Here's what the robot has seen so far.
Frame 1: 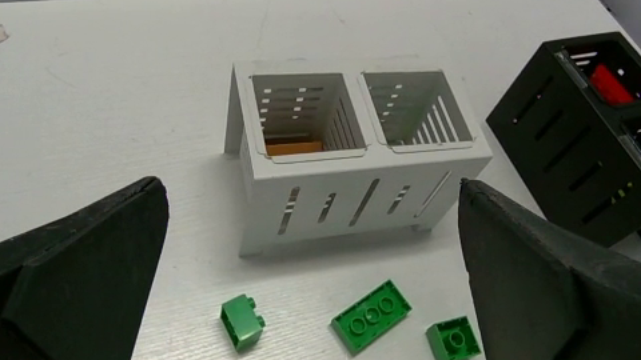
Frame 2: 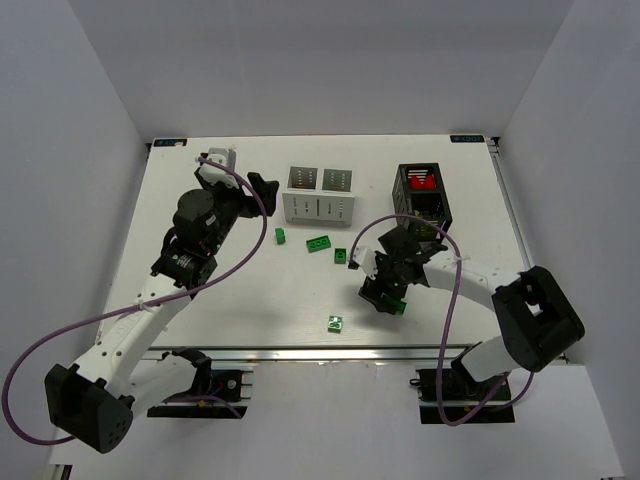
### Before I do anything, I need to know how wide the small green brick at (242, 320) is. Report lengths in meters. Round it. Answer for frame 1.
0.03 meters

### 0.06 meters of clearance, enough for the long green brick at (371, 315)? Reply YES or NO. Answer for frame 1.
YES

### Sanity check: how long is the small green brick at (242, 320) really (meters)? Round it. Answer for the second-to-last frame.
0.04 meters

